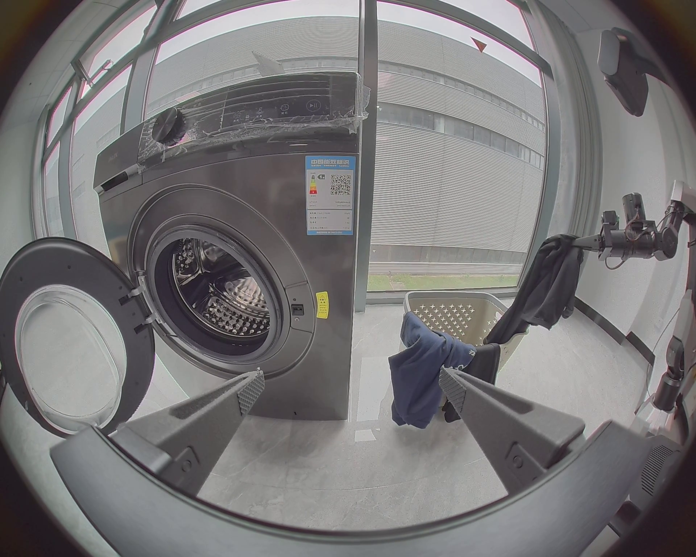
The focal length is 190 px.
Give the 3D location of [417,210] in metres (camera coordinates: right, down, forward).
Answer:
(0.404, -0.395, 1.019)

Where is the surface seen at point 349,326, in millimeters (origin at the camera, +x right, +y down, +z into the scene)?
(4, 91, 345)

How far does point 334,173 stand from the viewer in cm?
23.1

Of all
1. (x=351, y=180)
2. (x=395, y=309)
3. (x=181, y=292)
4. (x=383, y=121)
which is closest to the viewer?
(x=351, y=180)

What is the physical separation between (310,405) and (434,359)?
1.185 feet

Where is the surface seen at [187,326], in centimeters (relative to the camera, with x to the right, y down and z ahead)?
(-40.9, 12.5, 38.4)

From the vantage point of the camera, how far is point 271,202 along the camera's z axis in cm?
24.5

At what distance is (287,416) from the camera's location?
50.4 centimetres

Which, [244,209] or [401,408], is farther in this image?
[401,408]

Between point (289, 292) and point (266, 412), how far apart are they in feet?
1.56

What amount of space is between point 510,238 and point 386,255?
101.9 centimetres

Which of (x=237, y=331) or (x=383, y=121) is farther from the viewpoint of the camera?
(x=383, y=121)

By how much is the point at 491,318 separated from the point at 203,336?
3.093ft

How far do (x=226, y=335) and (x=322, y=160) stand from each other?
0.48 meters

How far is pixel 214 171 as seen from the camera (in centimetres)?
21.6

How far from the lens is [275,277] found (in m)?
0.31

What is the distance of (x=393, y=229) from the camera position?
1.06 meters

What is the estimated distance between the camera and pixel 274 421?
0.52 meters

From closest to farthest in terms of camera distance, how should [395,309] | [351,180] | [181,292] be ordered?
[351,180], [181,292], [395,309]

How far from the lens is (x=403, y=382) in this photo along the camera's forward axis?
43.9 centimetres

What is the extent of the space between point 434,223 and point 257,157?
1082 mm

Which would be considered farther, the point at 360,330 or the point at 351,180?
the point at 360,330

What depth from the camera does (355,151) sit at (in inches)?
8.69
